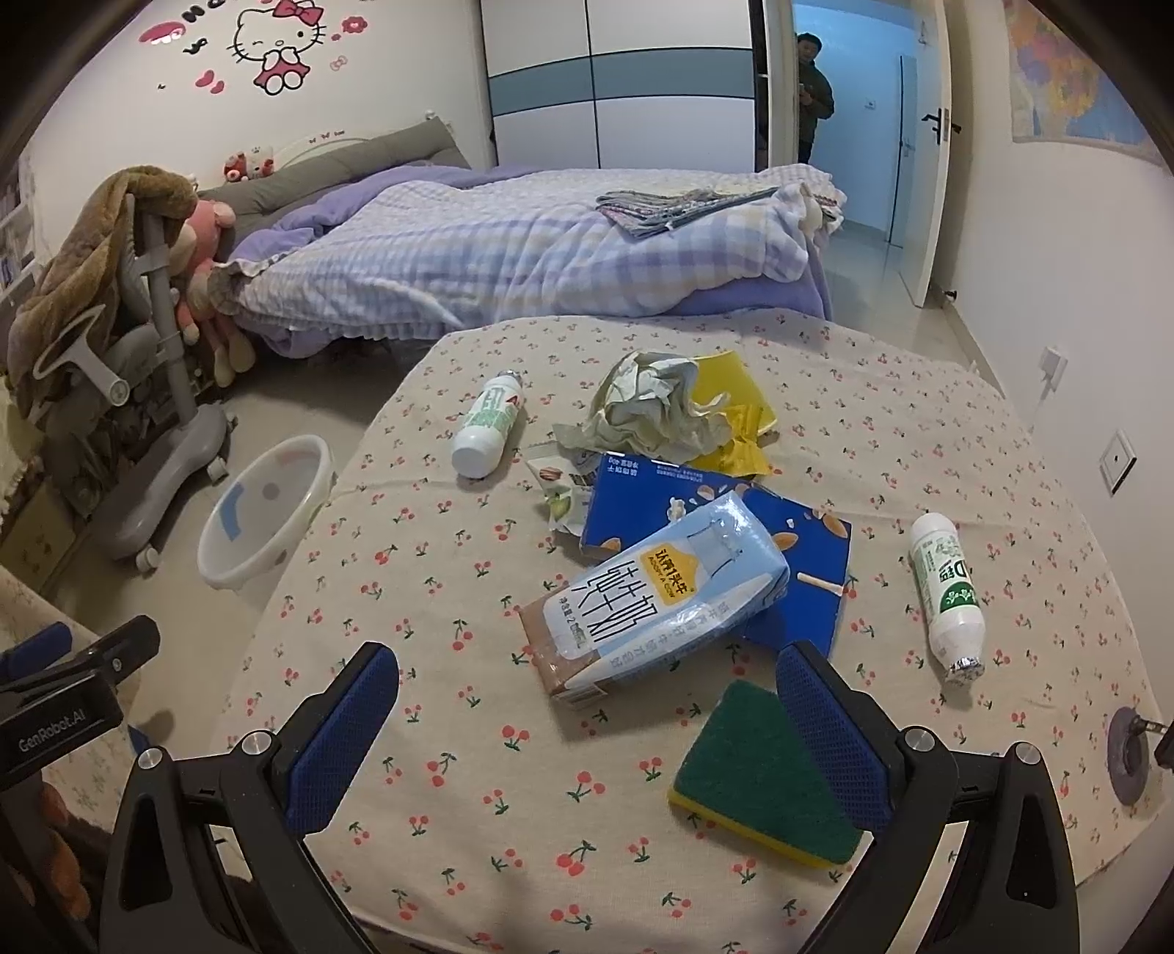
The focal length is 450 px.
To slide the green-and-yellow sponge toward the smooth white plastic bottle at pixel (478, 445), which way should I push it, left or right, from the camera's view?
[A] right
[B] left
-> B
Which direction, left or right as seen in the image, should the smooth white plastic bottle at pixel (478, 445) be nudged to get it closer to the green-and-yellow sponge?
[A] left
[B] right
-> B
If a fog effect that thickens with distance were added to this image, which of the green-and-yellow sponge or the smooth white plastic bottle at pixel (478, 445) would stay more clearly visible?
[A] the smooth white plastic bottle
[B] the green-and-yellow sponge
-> B
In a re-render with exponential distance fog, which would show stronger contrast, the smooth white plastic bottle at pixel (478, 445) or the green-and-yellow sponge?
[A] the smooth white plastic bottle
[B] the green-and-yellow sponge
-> B
